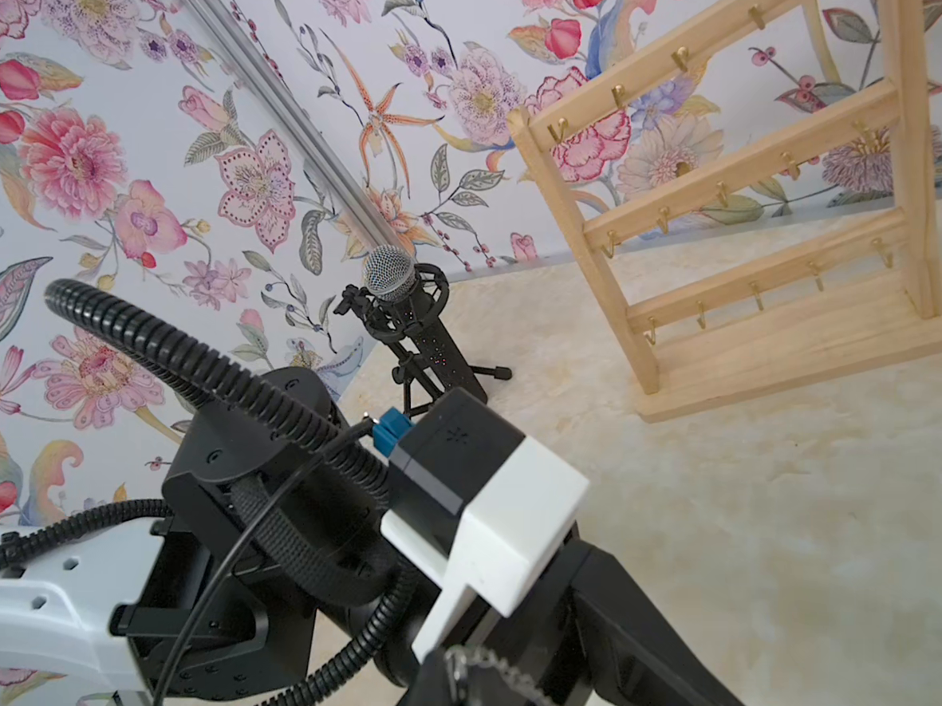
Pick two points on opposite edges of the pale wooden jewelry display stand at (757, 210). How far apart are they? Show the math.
Actual span ≈ 26.9 cm
Edges: (708, 8), (800, 385)
Span in the image = sqrt((800 - 708)^2 + (385 - 8)^2) = 388 px
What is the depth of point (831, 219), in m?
0.521
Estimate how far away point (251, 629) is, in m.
0.220
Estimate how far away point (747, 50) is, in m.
0.498
